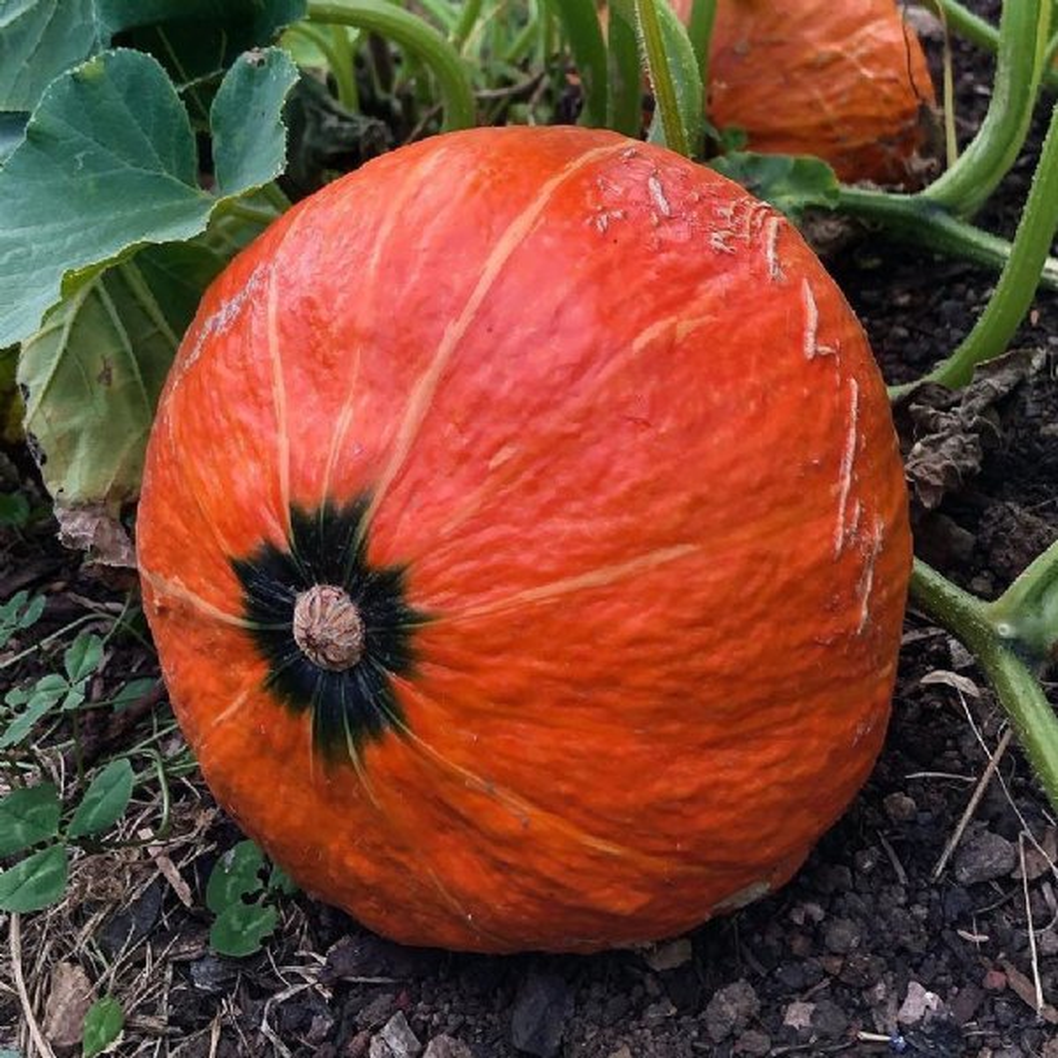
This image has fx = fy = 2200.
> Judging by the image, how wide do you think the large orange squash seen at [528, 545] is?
Best guess: 21.4 cm.
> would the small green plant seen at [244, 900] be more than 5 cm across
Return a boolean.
false
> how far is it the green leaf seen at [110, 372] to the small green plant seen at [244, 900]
About 17.9 cm, straight-line.
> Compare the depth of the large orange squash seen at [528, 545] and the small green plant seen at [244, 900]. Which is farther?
The farther one is the small green plant.
